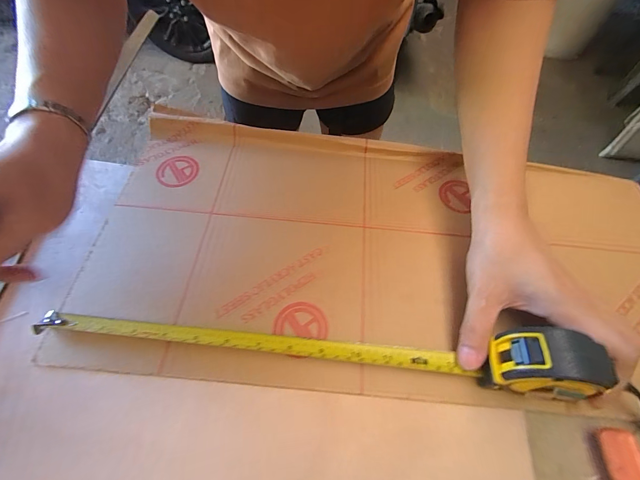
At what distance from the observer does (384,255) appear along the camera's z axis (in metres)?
0.287

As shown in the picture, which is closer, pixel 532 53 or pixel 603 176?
pixel 532 53

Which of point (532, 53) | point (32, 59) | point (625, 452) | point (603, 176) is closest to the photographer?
point (625, 452)

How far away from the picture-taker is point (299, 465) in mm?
208

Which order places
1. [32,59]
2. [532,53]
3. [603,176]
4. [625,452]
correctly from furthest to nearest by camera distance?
1. [603,176]
2. [532,53]
3. [32,59]
4. [625,452]

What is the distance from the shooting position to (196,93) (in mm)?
1655

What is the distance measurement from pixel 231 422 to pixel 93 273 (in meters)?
0.184

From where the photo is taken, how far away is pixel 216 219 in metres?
0.302

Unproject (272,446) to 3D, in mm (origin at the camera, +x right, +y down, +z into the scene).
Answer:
(-34, 148, 212)

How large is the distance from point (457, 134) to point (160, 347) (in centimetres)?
168.6

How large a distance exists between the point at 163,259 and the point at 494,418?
0.310 metres

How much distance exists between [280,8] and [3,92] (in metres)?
2.374

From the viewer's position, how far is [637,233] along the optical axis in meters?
0.317

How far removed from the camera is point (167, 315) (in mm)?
252

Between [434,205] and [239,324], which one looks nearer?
[239,324]

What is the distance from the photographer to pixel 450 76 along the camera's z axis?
168.5 cm

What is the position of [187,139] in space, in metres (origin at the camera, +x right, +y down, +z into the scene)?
(-0.159, -0.120, 0.354)

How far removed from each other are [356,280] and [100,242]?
0.248 meters

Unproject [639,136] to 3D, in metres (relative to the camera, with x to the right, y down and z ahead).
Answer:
(1.350, -0.440, 1.249)

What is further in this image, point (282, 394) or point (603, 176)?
point (603, 176)

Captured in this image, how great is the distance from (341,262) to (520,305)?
5.83 inches

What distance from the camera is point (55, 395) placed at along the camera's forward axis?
22.5 centimetres

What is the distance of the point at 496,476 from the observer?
8.03 inches
